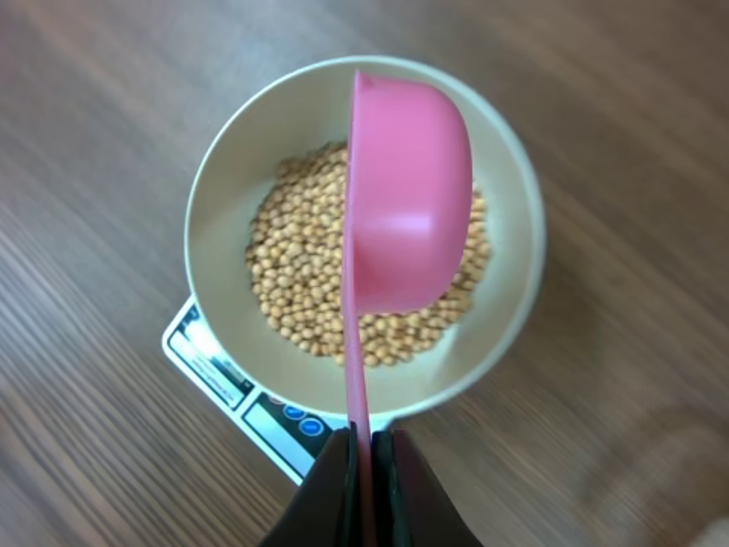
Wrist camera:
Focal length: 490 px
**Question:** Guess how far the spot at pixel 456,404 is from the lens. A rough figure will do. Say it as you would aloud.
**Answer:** thirty-two centimetres

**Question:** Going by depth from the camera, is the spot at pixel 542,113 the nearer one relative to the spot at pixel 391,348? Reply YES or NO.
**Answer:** NO

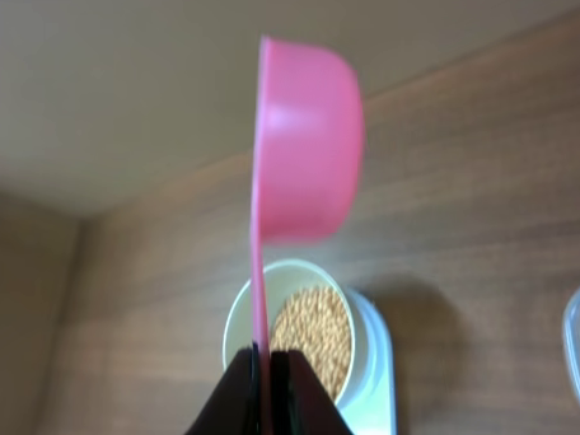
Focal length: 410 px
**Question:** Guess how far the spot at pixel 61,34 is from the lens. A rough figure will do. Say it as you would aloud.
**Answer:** forty-seven centimetres

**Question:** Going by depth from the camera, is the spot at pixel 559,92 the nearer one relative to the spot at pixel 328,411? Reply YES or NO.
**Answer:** NO

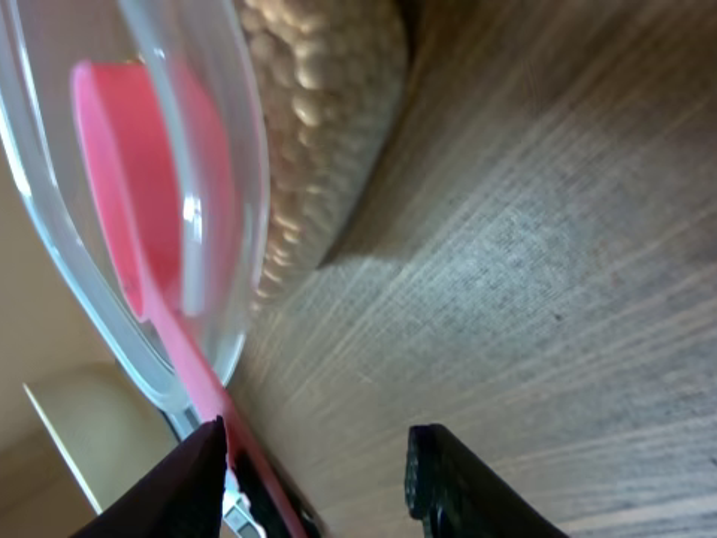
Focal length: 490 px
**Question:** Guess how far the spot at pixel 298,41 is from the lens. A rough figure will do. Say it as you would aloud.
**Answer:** nine centimetres

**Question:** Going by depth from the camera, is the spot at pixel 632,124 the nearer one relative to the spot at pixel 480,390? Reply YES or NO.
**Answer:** YES

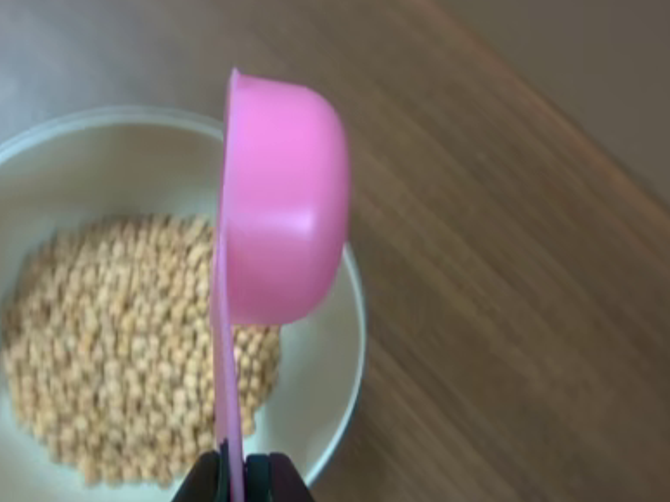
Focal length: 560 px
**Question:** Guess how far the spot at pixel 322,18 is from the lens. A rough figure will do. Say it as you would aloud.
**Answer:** forty-one centimetres

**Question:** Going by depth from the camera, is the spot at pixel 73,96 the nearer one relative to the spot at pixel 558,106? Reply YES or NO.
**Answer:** YES

